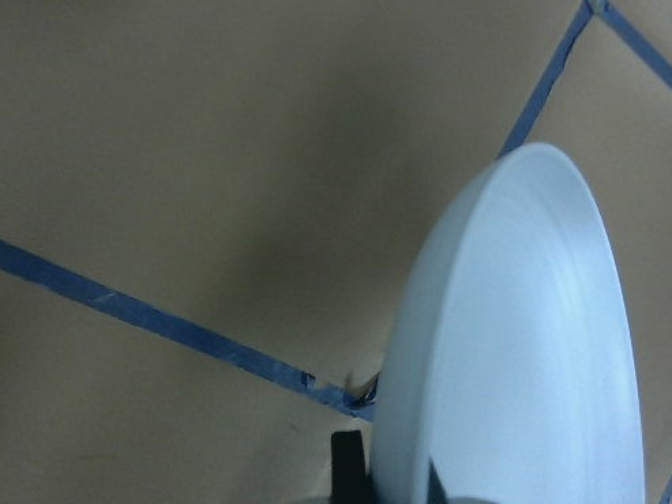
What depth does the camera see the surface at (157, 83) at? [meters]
0.243 meters
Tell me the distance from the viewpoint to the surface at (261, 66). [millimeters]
258 millimeters
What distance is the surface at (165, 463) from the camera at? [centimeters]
27.3 centimeters
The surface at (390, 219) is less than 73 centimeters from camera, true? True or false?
true
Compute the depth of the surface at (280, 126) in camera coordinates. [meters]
0.266 meters
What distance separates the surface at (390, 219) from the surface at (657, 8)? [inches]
7.6 inches
